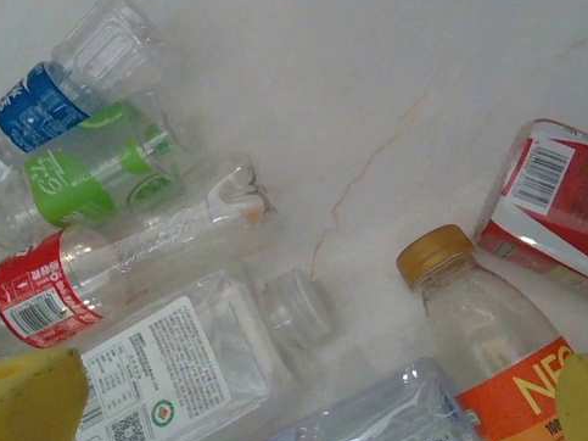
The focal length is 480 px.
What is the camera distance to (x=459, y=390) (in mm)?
224

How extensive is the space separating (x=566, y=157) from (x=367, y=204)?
0.118 meters

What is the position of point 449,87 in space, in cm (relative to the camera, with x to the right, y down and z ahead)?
(10.1, -8.6, 30.2)

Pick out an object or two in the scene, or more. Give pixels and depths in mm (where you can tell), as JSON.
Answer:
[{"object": "white-labelled clear bottle", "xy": [172, 379]}, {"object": "blue-labelled bottle", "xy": [43, 107], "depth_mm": 306}, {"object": "green-labelled bottle", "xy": [79, 183], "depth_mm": 287}, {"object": "orange-labelled bottle", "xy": [511, 388], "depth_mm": 204}, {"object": "red-labelled bottle", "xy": [43, 292], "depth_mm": 271}]

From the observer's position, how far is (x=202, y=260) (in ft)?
0.898

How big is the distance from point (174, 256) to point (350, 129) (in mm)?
137

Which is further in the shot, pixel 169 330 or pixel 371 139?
pixel 371 139

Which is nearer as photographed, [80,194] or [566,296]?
[566,296]

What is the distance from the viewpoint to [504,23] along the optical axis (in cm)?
30.3

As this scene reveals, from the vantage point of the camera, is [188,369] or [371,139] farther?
[371,139]

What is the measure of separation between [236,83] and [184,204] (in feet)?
0.373

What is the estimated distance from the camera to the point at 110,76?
30.6 cm

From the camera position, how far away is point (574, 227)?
0.674ft

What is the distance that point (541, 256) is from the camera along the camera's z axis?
0.219 meters

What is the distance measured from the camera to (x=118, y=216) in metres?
0.292

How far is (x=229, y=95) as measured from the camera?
342 millimetres

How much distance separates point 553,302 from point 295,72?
8.62 inches

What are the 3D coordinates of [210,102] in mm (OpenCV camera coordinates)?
(-60, -85, 344)
